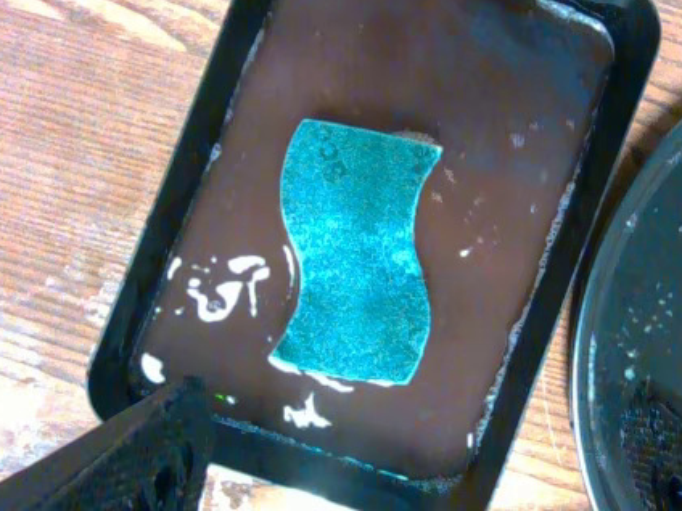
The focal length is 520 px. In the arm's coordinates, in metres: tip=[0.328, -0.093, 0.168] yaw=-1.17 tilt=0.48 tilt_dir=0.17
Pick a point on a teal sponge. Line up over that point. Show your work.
Teal sponge: at (356, 251)
Going straight down, the gripper lands at: (379, 292)
Offset right in the picture ≈ -0.012 m
Offset up in the picture ≈ 0.020 m
Picture right, in the arm's axes = (cos(yaw), sin(yaw)) = (cos(-1.17), sin(-1.17)) = (0.390, -0.921)
Picture up, in the arm's axes = (-sin(yaw), cos(yaw)) = (0.921, 0.390)
Move = offset right · picture right + offset up · picture up = -0.012 · (0.390, -0.921) + 0.020 · (0.921, 0.390) = (0.014, 0.019) m
New position = tip + move = (0.328, -0.093) + (0.014, 0.019) = (0.342, -0.074) m
Length of the move = √(0.014² + 0.019²) = 0.024 m
Lined up before the move (within 0.02 m)? 0.024 ≥ 0.02, so no
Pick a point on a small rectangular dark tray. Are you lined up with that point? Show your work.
Small rectangular dark tray: at (222, 142)
Going straight down, the gripper lands at: (379, 292)
Offset right in the picture ≈ -0.077 m
Offset up in the picture ≈ 0.074 m
Picture right, in the arm's axes = (cos(yaw), sin(yaw)) = (cos(-1.17), sin(-1.17)) = (0.390, -0.921)
Picture up, in the arm's axes = (-sin(yaw), cos(yaw)) = (0.921, 0.390)
Move = offset right · picture right + offset up · picture up = -0.077 · (0.390, -0.921) + 0.074 · (0.921, 0.390) = (0.038, 0.100) m
New position = tip + move = (0.328, -0.093) + (0.038, 0.100) = (0.366, 0.007) m
Length of the move = √(0.038² + 0.100²) = 0.107 m
Lined up (within 0.02 m)? 0.107 ≥ 0.02, so no
